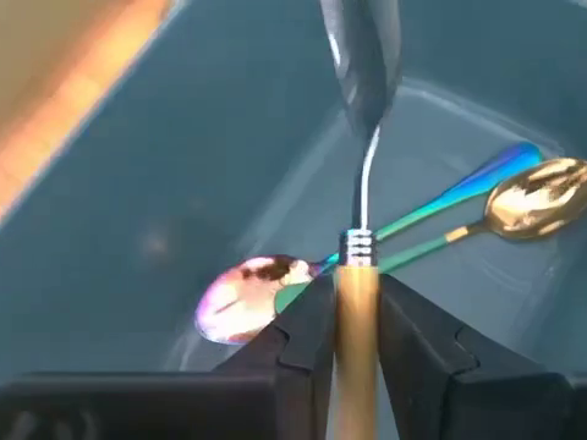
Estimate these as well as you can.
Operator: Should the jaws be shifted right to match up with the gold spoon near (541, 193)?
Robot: yes
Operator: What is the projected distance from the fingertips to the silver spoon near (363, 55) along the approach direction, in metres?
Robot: 0.013 meters
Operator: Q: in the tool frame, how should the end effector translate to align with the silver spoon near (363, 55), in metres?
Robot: 0.000 meters right / 0.060 meters up
